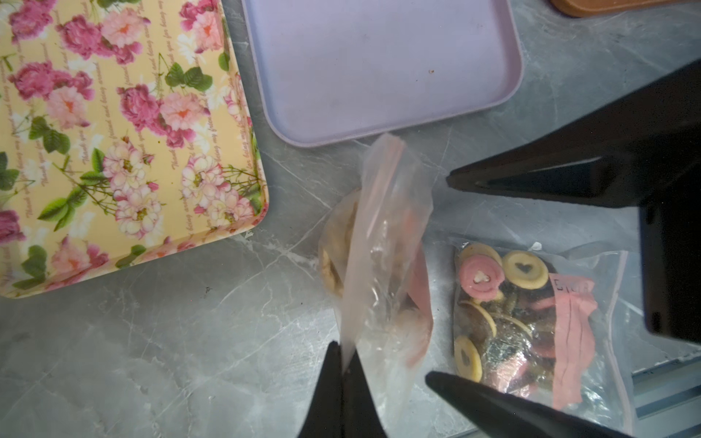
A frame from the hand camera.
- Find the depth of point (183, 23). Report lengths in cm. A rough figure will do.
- 20 centimeters
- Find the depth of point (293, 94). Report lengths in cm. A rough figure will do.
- 21 centimeters
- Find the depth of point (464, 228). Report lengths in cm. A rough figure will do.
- 21 centimeters
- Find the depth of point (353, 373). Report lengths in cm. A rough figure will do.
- 8 centimeters
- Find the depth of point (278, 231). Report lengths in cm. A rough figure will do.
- 21 centimeters
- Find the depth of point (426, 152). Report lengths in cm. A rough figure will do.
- 21 centimeters
